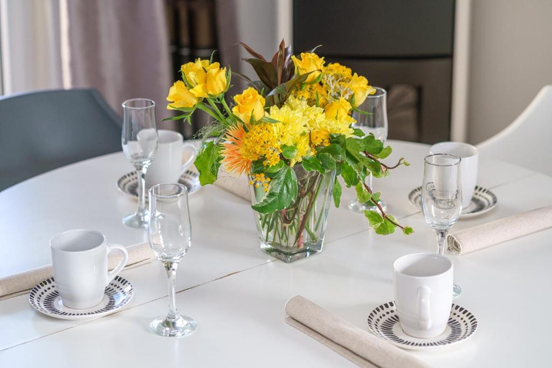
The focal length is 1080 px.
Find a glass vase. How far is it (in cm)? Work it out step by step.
Position in the image: (297, 217)
Edge pixels: (273, 256), (329, 171)
Size in the image = √((329 - 273)² + (256 - 171)²) = 102 px
Physical size ≈ 15.6 cm
Distance = focal length × physical size / size in the image = 1080 × 15.6 / 102 = 165.2 cm
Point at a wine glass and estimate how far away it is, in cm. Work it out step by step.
Position in the image: (170, 249)
Edge pixels: (167, 184), (174, 336)
Size in the image = √((174 - 167)² + (336 - 184)²) = 152 px
Physical size ≈ 20.0 cm
Distance = focal length × physical size / size in the image = 1080 × 20.0 / 152 = 142.1 cm
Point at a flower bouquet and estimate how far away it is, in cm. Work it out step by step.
Position in the image: (288, 143)
Edge pixels: (198, 59), (377, 233)
Size in the image = √((377 - 198)² + (233 - 59)²) = 250 px
Physical size ≈ 36.2 cm
Distance = focal length × physical size / size in the image = 1080 × 36.2 / 250 = 156.4 cm
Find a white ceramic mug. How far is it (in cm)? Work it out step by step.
Position in the image: (422, 293)
Edge pixels: (421, 254), (423, 338)
Size in the image = √((423 - 421)² + (338 - 254)²) = 84 px
Physical size ≈ 10.9 cm
Distance = focal length × physical size / size in the image = 1080 × 10.9 / 84 = 140.1 cm
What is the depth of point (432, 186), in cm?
152.6
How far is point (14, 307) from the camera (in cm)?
152.4
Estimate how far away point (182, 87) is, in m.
1.531
